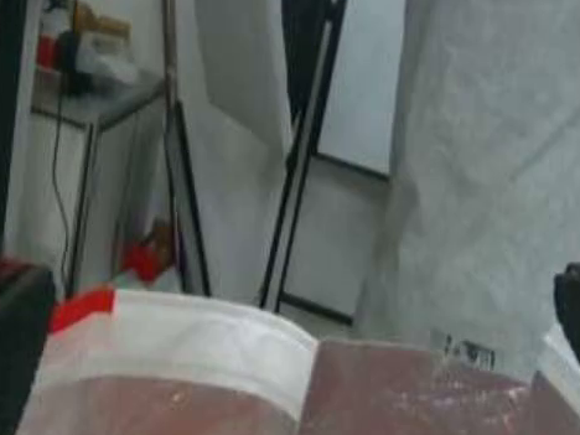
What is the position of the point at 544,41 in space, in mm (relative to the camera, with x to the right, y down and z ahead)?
(303, -155, 743)

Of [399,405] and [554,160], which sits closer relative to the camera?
[399,405]

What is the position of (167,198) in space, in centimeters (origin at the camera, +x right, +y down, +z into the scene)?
(-59.0, -6.2, 289.6)

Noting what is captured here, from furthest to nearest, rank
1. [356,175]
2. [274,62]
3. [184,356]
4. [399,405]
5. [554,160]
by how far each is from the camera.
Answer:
[356,175], [274,62], [554,160], [399,405], [184,356]

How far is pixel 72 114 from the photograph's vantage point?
5.417 feet

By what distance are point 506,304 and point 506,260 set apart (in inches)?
1.69

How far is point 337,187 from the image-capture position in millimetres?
2901

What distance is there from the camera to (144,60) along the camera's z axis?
8.772 ft

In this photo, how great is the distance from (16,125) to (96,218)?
0.533 meters

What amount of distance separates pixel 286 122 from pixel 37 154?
68.2 centimetres

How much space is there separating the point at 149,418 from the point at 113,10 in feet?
8.373

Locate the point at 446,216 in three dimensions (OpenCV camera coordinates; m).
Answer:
(0.209, 0.001, 0.816)

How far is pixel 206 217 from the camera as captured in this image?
295.5 centimetres

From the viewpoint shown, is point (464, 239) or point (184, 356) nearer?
point (184, 356)

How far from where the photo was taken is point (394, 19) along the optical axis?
242.1 cm

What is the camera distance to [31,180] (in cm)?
161.5

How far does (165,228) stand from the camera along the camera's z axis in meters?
2.820

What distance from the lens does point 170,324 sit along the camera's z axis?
0.840ft

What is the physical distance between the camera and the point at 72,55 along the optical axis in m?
1.798

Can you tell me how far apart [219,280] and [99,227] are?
117.1 cm

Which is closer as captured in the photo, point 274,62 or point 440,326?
point 440,326

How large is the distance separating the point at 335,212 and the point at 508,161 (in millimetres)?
2138

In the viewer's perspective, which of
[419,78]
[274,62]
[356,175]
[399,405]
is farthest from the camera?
[356,175]
